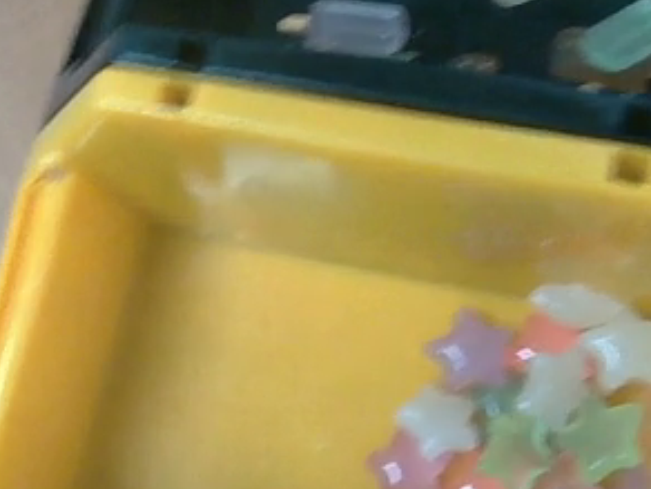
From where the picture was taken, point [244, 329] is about 24.0 centimetres away.
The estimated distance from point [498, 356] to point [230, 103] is 9.7 centimetres.
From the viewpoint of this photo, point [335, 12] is 26.4 centimetres away.
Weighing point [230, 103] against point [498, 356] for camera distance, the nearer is point [230, 103].
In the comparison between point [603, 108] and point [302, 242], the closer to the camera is point [603, 108].
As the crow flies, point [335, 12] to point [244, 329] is 9.8 centimetres.
